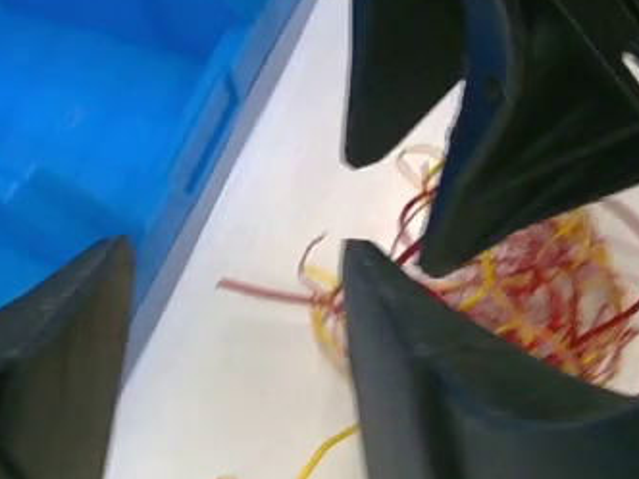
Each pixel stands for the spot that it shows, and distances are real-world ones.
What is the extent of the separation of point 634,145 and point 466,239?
0.170ft

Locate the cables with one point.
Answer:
[568,283]

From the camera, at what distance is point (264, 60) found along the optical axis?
0.442m

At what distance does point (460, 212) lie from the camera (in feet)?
0.704

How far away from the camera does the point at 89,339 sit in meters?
0.114

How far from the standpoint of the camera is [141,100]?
460 mm

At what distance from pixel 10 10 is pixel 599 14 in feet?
1.490

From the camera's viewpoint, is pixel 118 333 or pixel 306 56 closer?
pixel 118 333

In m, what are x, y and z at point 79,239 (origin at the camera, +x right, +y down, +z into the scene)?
(-0.112, 0.000, 0.346)

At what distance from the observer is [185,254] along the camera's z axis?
420 mm

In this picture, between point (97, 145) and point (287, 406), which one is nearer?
point (287, 406)

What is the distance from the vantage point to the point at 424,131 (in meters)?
0.432

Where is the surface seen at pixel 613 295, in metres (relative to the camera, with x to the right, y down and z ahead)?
(0.141, 0.026, 0.378)

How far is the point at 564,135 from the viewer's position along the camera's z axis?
200 millimetres

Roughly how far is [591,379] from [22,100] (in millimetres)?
369

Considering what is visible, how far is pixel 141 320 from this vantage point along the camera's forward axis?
408 mm

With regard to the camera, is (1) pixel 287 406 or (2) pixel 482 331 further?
(1) pixel 287 406

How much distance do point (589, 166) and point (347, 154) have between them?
0.088 m
